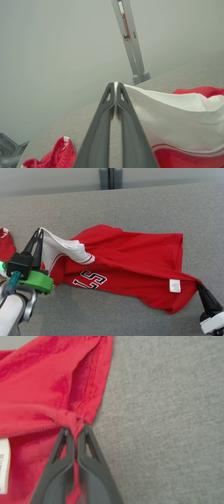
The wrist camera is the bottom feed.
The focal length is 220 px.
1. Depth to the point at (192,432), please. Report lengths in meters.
0.14
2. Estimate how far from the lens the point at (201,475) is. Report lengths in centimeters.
13
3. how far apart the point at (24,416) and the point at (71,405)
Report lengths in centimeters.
4
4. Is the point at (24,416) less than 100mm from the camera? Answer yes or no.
no
